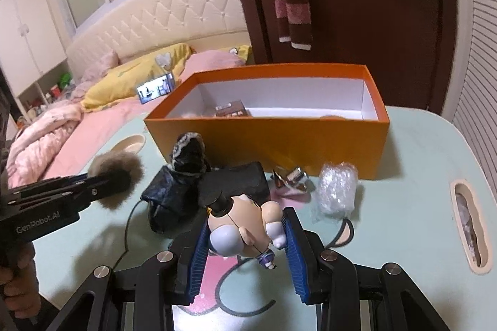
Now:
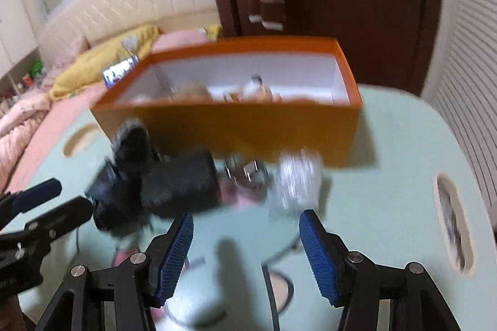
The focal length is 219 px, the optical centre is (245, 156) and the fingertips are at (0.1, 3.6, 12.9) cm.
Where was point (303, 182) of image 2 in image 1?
[342, 188]
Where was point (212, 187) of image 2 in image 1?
[263, 192]
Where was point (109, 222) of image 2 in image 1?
[165, 222]
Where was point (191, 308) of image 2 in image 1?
[241, 298]
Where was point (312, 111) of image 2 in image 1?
[344, 129]
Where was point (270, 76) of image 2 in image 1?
[305, 97]
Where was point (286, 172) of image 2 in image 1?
[327, 179]
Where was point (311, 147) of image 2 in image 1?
[345, 159]
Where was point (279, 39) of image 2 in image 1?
[312, 65]
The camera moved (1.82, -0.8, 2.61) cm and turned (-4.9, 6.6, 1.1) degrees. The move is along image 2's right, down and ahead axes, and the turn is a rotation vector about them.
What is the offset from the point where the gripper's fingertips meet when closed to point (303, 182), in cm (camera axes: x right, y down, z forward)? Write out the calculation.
Same point in image 1: (342, 188)
Lens distortion: too large to triangulate
Depth ≈ 13.7 cm
Right of the camera = (x - centre x) × depth / focal length = (303 - 245) × 13.7 / 219 = 3.6 cm
Down from the camera = (y - centre y) × depth / focal length = (182 - 156) × 13.7 / 219 = 1.6 cm
From the fingertips = (right, down, depth) - fingertips = (3.6, 1.6, 13.7) - (0.1, 3.6, 12.9) = (3.5, -2.0, 0.8) cm
Would the fingertips close on that exact spot? maybe
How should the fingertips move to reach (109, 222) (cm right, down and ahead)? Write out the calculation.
Same point in image 1: (165, 222)
Lens distortion: too large to triangulate
Depth ≈ 14.0 cm
Right of the camera ≈ -10.5 cm
Down from the camera ≈ 5.1 cm
From the fingertips = (right, down, depth) - fingertips = (-10.5, 5.1, 14.0) - (0.1, 3.6, 12.9) = (-10.6, 1.5, 1.1) cm
Would the fingertips close on that exact spot? no
